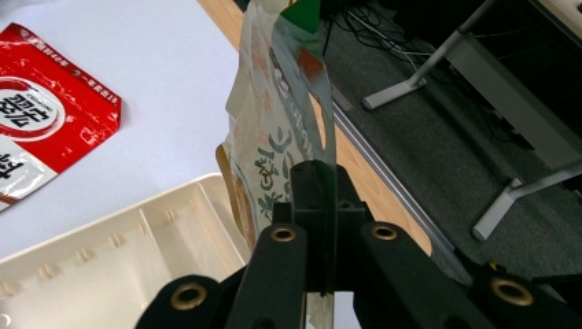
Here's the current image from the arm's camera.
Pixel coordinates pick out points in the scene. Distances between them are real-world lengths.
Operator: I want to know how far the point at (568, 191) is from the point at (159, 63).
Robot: 2.25 m
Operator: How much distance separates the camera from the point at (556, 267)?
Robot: 1.41 m
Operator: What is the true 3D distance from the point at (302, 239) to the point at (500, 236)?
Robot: 1.67 m
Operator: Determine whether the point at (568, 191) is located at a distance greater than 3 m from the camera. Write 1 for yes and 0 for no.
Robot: 0
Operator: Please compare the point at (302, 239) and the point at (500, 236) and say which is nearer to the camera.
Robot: The point at (302, 239)
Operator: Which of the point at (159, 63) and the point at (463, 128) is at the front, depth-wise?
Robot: The point at (159, 63)
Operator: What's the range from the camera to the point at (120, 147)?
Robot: 0.31 m
